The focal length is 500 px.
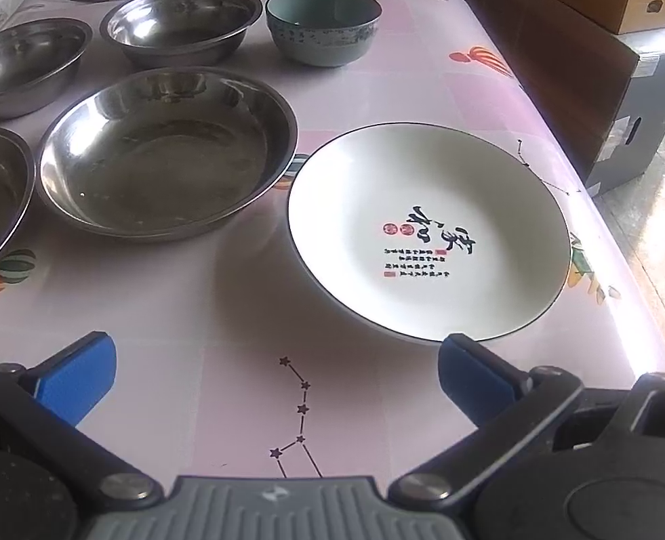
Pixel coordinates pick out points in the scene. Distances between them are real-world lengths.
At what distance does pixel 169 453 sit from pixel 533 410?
0.703 feet

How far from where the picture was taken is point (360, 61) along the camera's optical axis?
1.600 ft

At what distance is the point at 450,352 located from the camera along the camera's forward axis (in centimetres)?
12.5

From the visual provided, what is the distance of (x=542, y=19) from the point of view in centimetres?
94.5

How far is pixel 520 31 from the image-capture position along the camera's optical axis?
1013mm

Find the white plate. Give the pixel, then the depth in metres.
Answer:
(428, 234), 0.347 metres

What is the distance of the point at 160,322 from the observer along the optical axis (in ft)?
0.956

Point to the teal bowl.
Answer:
(323,24)

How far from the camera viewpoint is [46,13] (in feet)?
1.847

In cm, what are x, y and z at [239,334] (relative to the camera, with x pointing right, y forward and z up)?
(-5.3, 29.1, -3.8)

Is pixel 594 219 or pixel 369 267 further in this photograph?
pixel 594 219

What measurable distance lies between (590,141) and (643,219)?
303 millimetres

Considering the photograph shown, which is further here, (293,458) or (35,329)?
(35,329)

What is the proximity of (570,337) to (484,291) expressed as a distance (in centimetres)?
6.5

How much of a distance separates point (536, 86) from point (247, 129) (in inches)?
35.38

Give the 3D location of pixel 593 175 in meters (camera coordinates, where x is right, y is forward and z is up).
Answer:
(0.591, 1.020, 0.195)

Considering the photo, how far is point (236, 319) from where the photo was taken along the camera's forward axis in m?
0.297

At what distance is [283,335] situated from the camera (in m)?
0.293

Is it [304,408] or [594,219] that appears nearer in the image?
[304,408]
